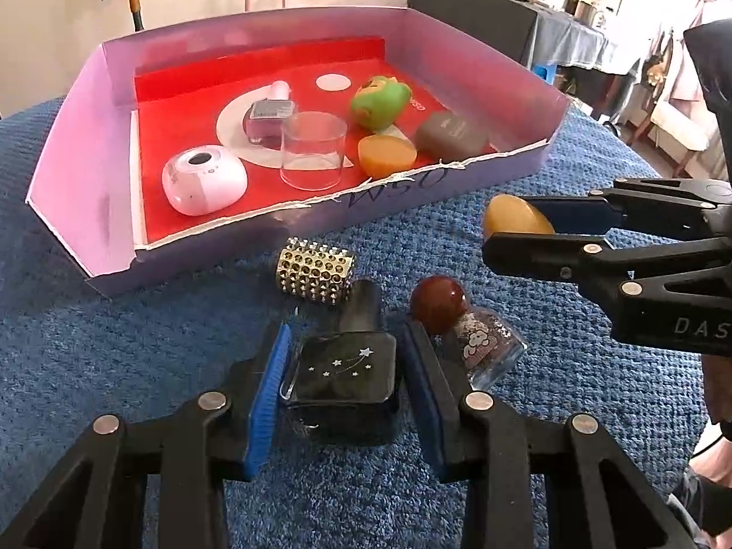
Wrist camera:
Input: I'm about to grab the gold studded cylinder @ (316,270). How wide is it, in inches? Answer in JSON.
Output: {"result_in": 1.3}
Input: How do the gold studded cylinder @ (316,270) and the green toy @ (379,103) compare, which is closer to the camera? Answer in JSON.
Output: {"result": "gold studded cylinder"}
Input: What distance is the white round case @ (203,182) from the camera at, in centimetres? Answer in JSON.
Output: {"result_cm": 17.1}
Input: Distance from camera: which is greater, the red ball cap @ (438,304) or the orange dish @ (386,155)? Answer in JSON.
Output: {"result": "orange dish"}
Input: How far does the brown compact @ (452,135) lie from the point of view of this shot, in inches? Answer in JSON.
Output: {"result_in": 9.3}
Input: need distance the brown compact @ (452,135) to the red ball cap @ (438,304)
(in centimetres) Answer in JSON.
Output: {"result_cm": 14.0}
